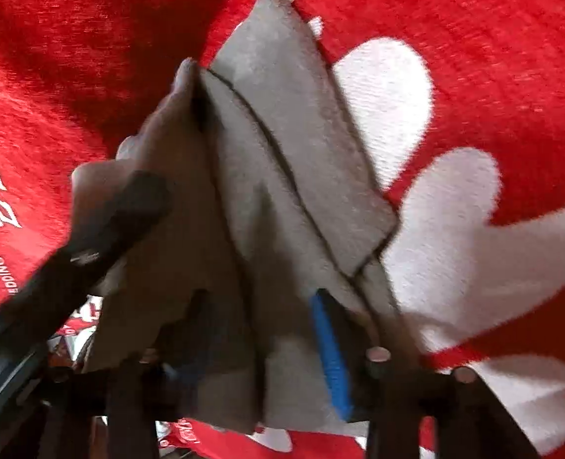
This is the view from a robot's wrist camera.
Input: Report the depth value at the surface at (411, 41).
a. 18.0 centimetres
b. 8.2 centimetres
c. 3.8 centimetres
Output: b.
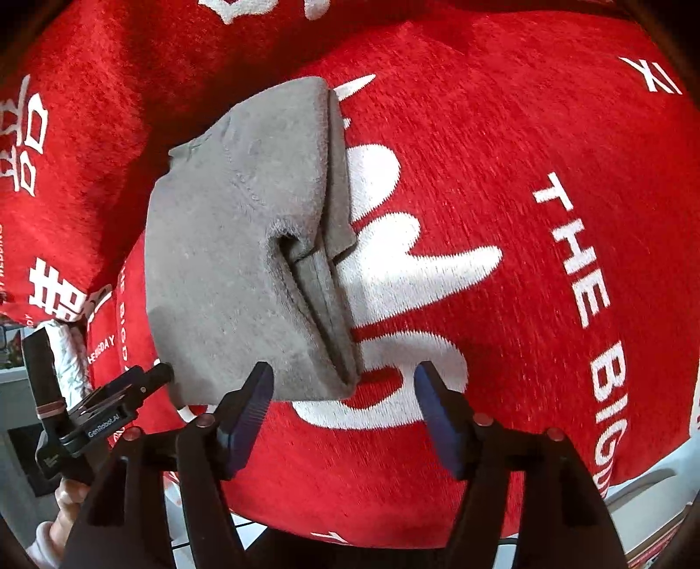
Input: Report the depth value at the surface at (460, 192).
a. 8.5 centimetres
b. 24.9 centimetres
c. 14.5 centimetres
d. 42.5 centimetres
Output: c.
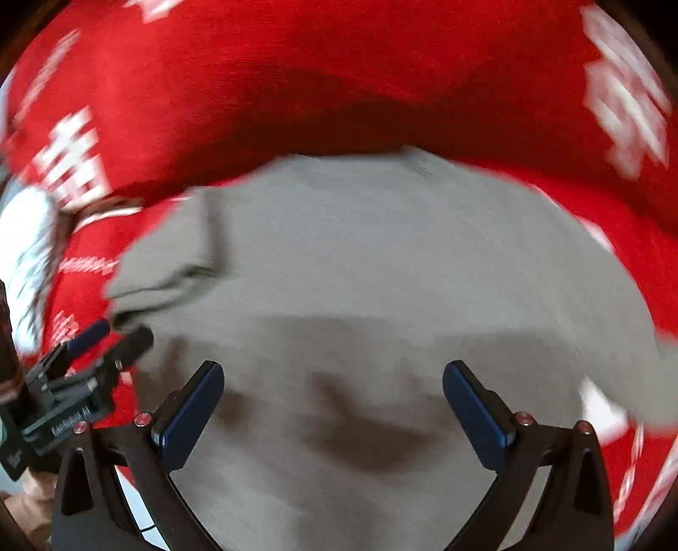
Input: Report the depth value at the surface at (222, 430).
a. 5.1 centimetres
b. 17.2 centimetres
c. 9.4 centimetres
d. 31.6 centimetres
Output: b.
